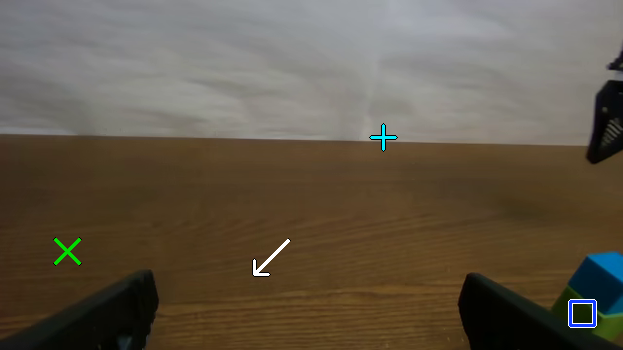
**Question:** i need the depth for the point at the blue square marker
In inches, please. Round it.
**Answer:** 9 in.

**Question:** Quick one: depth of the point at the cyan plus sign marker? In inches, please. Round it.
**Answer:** 27 in.

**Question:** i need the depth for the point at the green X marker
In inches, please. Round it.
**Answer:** 13 in.

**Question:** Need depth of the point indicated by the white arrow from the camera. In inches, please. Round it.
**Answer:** 13 in.

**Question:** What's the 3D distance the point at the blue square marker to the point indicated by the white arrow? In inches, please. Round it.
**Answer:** 11 in.

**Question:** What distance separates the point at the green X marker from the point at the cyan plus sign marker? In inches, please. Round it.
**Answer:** 23 in.

